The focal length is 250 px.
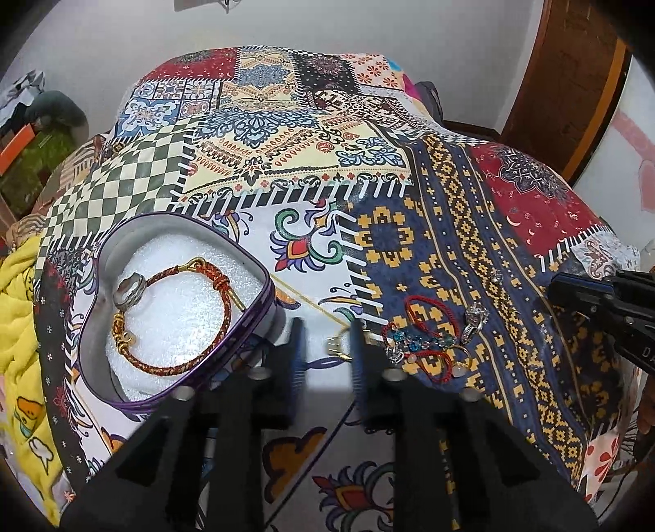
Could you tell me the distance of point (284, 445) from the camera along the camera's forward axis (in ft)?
0.279

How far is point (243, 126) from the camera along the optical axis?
0.180 m

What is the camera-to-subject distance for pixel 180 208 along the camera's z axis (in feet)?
0.470

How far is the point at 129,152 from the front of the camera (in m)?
0.162

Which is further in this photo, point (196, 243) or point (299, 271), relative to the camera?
point (299, 271)

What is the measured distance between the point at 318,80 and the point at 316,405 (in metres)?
0.578

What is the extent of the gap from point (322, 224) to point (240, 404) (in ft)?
0.380

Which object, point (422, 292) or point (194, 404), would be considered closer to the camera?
point (194, 404)

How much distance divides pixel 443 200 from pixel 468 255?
0.155 feet

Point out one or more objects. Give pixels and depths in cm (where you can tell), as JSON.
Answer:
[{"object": "braided red-and-gold bracelet", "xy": [176, 315]}, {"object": "silver ring", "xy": [129, 291]}, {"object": "gold ring", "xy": [336, 346]}, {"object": "patchwork-patterned bedspread", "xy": [311, 172], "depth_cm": 15.7}]

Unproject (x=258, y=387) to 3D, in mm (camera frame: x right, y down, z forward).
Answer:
(-23, 41, 74)

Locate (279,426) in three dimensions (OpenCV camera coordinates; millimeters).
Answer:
(-15, 51, 66)

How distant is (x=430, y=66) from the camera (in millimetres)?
1094

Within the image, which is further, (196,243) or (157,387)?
(196,243)

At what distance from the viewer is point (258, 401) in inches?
2.74

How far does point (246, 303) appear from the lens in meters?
0.102

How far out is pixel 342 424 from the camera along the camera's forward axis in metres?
0.097

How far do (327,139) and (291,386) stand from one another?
174mm
